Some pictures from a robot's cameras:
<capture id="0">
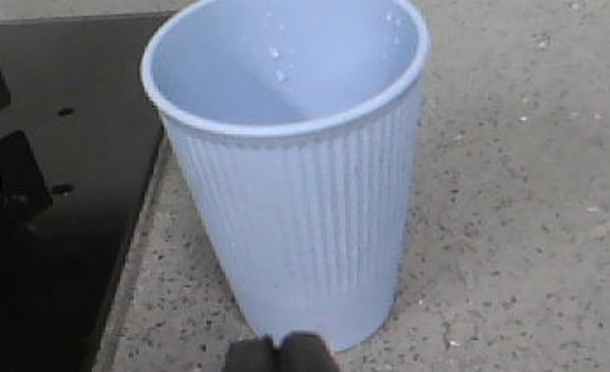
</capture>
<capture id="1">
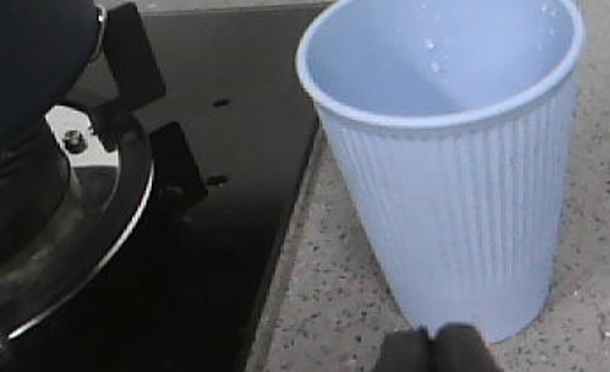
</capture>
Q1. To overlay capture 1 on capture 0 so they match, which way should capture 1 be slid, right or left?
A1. left

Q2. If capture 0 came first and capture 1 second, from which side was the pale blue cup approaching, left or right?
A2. left

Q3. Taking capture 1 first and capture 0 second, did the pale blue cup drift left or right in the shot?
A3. left

